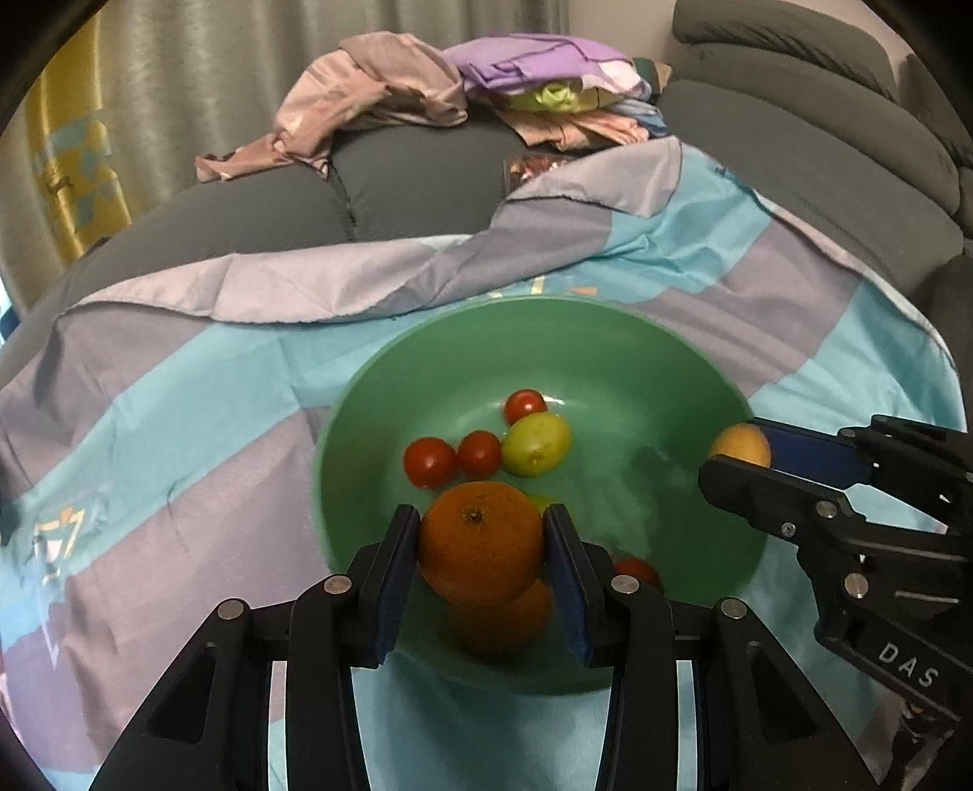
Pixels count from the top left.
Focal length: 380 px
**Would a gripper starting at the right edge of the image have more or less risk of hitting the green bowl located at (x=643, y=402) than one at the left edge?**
more

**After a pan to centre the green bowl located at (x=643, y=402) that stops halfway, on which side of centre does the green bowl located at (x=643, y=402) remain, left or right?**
right

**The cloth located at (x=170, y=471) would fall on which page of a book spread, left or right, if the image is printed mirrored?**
right

